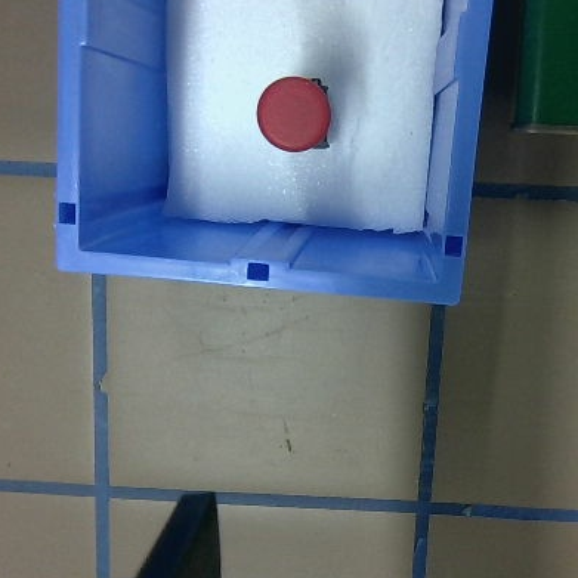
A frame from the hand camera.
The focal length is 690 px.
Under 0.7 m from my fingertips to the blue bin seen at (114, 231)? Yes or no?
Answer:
yes
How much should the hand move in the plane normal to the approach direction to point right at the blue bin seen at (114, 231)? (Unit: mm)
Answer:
left: 152 mm / up: 50 mm
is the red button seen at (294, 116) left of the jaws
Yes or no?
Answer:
yes
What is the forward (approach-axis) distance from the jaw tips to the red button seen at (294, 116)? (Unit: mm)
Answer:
205 mm
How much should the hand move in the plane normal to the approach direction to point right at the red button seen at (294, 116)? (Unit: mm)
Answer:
left: 52 mm / up: 110 mm
